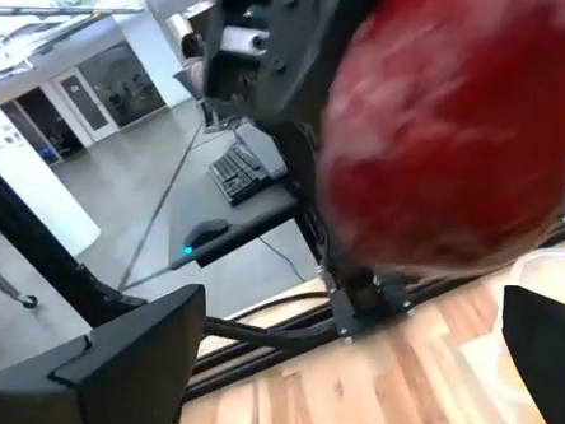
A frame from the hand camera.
The end effector reaches the fruit @ (465, 107) with its fingertips after moving 25 mm right, 49 mm up and 5 mm forward.
